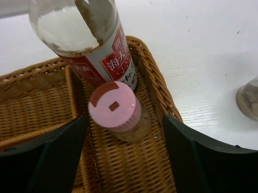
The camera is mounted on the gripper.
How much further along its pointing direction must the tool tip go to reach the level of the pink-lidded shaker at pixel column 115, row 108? Looking down the gripper's axis, the fingertips are behind the pink-lidded shaker at pixel column 115, row 108 by 0.007 m.
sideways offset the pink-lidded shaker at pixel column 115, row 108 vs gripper The lateral shift required before the jaws line up with the pink-lidded shaker at pixel column 115, row 108 is 0.009 m to the left.
